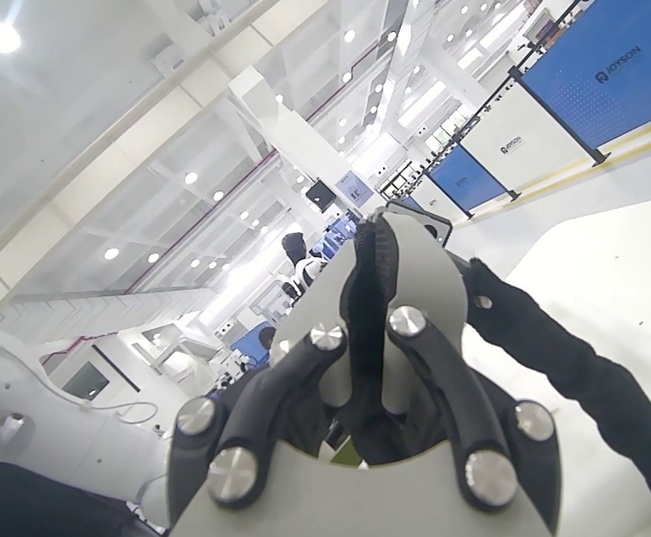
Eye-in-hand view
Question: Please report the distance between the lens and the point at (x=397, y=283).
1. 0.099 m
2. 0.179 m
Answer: 1

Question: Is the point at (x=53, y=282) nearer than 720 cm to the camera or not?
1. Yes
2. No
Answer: 1

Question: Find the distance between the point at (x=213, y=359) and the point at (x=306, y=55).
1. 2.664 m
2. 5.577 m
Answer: 2

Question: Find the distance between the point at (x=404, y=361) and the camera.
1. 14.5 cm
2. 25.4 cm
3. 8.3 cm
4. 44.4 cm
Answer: 3

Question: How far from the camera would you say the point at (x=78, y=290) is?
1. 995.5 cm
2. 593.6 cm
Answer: 2

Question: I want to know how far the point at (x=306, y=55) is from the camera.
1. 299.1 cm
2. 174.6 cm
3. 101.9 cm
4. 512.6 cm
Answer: 4

